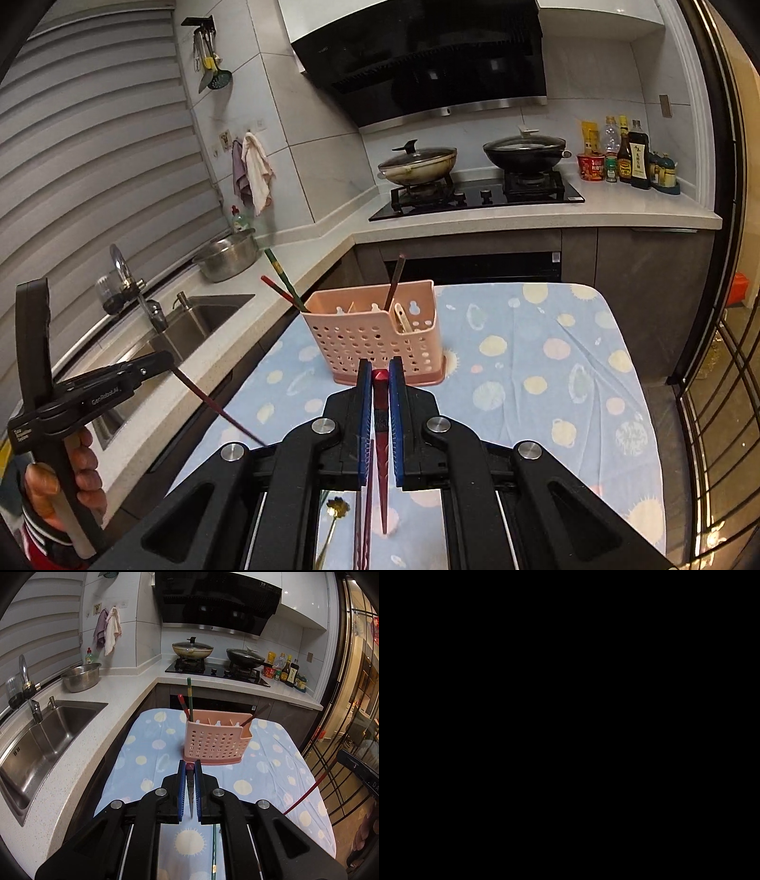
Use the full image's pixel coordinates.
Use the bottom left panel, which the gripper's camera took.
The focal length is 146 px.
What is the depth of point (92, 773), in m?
0.311
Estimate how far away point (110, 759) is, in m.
0.405
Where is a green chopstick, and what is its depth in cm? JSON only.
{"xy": [214, 848], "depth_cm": 22.2}
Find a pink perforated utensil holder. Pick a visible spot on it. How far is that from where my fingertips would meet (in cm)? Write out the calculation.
Where the fingertips would meet: pixel (189, 763), depth ≈ 13.1 cm
Pink perforated utensil holder: pixel (214, 742), depth ≈ 37.0 cm
Forward = object depth − fingertip depth = 37.0 − 13.1 = 23.9 cm
Right of the fingertips ≈ 6.3 cm
Down from the fingertips ≈ 0.8 cm
Total distance = √(forward² + right² + down²) = √(23.9² + 6.3² + 0.8²) = 24.7 cm
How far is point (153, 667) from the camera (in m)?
1.004
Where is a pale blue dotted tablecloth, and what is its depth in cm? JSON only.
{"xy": [272, 761], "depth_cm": 44.1}
